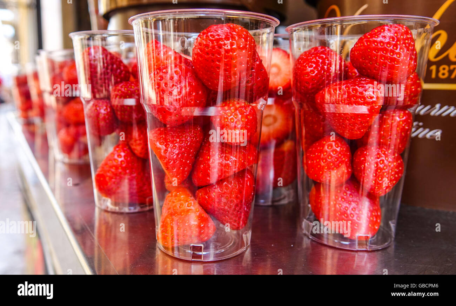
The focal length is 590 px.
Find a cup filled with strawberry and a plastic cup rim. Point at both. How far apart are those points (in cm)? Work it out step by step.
Cup filled with strawberry: pixel (204, 124), depth ≈ 33.2 cm
Plastic cup rim: pixel (363, 18), depth ≈ 33.9 cm
Gap across the image ≈ 10.9 cm
Depth gap = 33.9 - 33.2 = 0.7 cm
Straight-line distance = sqrt(gap across the image^2 + depth gap^2) = sqrt(10.9^2 + 0.7^2) = 10.9 cm
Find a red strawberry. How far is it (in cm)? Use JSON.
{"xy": [347, 208], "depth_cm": 35.7}
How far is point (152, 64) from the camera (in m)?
0.335
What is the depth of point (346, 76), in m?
0.349
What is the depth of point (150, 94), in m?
0.340
